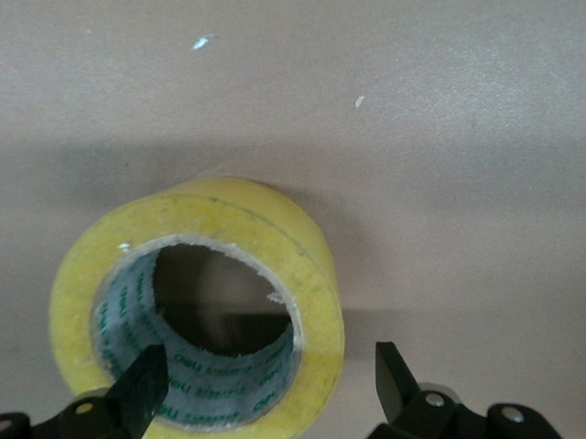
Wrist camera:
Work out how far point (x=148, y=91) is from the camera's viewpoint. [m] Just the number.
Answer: 0.151
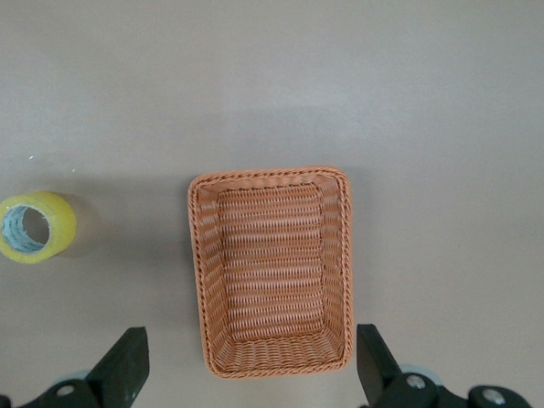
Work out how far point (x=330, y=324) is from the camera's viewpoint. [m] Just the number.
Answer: 0.612
